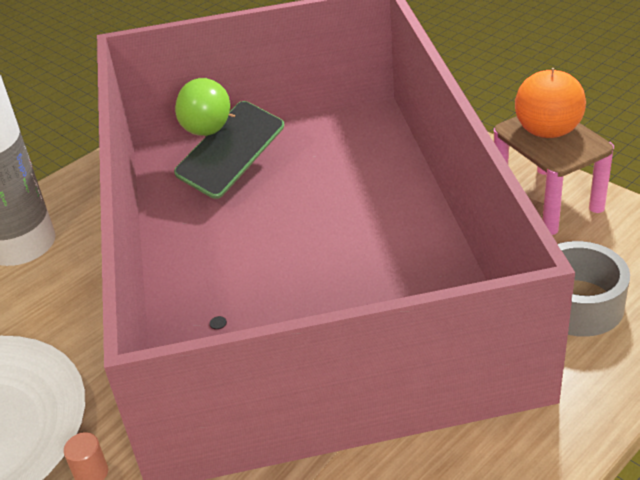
How far off is the point at 390,109 from whoever took this picture? Roughly is fine.
Answer: 1323mm.
The point at 537,94: less than 3000mm from camera?
Answer: Yes.
Can you tell me which is farther away, the phone at 229,150 or the cylinder at 85,457?
Answer: The phone.
What's the camera depth reading for the point at 592,151? Roughly is fine.
Answer: 1055mm.
distance camera the point at 425,23
Roughly is fine.
Answer: 2994mm.
